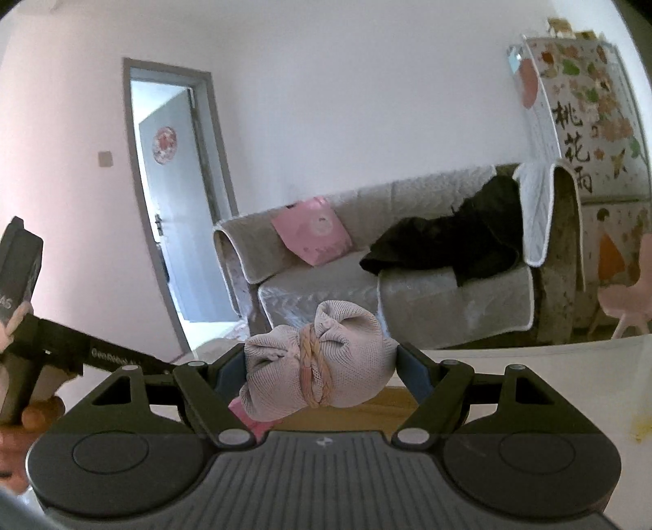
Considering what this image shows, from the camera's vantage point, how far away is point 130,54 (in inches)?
48.40

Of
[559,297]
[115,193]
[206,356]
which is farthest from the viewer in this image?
[115,193]

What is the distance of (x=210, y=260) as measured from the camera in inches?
89.31

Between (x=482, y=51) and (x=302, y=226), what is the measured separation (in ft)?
4.964

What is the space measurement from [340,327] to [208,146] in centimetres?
232.5

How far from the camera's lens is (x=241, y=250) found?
140.9 centimetres

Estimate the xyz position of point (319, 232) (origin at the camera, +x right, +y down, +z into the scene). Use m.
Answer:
(-0.028, -0.242, 1.629)

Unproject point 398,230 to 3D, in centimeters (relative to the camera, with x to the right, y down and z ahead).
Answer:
(30.6, -19.6, 123.1)

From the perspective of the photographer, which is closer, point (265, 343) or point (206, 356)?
point (265, 343)

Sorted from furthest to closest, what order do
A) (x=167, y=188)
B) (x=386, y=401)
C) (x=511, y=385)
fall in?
(x=167, y=188) > (x=386, y=401) > (x=511, y=385)

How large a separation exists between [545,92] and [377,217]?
3.635ft

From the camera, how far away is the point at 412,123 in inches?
60.02

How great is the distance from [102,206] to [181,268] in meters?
1.223

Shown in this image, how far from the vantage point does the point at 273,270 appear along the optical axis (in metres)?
1.540

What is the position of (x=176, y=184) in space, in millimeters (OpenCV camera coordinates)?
(-1210, -756, 2174)

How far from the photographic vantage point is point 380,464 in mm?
48

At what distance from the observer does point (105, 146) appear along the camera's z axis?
3.955 feet

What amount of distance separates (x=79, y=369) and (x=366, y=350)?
0.556 feet

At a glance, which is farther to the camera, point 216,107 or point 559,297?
point 216,107

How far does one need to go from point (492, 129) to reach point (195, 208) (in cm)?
211.9

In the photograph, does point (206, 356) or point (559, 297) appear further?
point (559, 297)

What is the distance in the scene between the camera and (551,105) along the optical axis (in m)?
0.791

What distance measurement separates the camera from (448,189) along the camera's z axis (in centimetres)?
142.7
